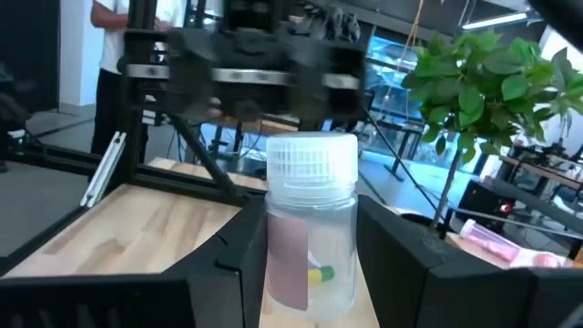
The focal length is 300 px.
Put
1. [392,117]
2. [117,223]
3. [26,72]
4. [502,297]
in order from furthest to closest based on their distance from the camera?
1. [392,117]
2. [26,72]
3. [117,223]
4. [502,297]

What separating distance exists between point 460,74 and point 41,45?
414.6cm

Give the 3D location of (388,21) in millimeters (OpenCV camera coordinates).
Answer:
(1484, -2093, 4398)

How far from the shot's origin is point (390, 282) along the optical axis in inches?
3.06

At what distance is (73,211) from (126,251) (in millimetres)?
141

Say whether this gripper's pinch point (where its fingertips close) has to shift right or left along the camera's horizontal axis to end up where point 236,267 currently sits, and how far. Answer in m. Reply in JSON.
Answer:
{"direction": "left", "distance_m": 0.021}

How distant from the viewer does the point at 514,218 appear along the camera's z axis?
10.521 ft

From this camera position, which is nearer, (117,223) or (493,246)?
(493,246)

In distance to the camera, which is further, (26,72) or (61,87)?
(61,87)

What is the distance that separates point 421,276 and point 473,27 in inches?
203.57

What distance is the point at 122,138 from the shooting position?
0.579 m

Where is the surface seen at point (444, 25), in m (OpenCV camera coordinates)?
(2.235, -1.967, 4.230)

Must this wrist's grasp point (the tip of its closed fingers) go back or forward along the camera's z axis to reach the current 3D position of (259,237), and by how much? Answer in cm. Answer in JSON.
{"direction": "back", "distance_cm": 3.2}

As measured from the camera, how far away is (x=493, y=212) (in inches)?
122.03

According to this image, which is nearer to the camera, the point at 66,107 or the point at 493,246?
the point at 493,246

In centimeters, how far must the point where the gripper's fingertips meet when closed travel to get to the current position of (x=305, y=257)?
2.1

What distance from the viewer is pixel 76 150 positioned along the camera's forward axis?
65.1 cm

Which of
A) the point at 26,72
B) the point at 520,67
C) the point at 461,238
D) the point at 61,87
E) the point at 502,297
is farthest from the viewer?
the point at 61,87

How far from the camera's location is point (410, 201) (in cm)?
344.2

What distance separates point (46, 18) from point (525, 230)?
5.648 metres

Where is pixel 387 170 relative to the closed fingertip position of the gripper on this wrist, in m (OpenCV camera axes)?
(1.518, 0.130, 4.491)

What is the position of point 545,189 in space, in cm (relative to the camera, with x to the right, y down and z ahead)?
(279.2, 31.4, 318.7)

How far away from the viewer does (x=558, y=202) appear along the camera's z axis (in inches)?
119.61

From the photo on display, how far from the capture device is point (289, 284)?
0.095 m

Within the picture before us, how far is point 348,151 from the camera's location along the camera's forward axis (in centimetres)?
9.4

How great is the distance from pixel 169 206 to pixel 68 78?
13.126 feet
